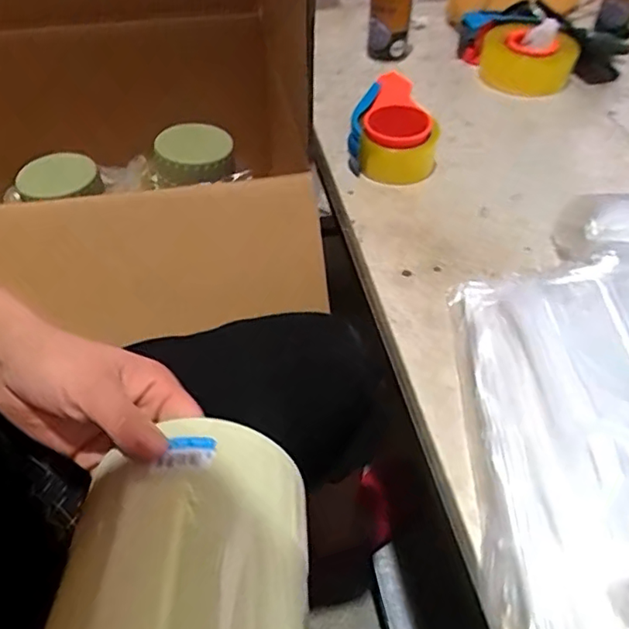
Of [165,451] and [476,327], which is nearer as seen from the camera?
[165,451]

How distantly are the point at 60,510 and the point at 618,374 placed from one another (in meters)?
0.43

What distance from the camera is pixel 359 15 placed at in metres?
1.01

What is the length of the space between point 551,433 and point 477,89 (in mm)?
608

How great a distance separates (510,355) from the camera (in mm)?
466

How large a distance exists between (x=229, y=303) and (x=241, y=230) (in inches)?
4.45

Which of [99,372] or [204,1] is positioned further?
[204,1]

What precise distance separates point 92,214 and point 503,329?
66.3cm

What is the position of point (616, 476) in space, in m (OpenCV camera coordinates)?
(0.203, 0.108, 0.388)

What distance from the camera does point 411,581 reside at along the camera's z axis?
0.83 m

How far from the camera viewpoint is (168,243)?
0.85 m

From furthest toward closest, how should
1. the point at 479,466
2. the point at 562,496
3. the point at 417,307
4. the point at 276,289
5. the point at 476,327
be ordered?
the point at 276,289
the point at 417,307
the point at 476,327
the point at 479,466
the point at 562,496

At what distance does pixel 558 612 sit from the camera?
0.35 metres

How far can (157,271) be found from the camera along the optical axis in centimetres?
87.1

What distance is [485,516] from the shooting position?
0.41 meters

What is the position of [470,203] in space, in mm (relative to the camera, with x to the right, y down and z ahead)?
(187, -133, 693)

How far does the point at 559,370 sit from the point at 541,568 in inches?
5.69

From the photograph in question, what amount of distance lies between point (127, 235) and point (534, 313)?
0.62 meters

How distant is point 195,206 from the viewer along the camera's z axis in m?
0.79

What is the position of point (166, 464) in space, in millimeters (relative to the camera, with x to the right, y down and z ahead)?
(-81, 82, 315)

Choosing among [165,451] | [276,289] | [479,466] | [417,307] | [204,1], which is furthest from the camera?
[204,1]

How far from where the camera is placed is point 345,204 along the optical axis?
2.260 feet

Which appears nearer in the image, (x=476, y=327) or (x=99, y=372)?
(x=99, y=372)
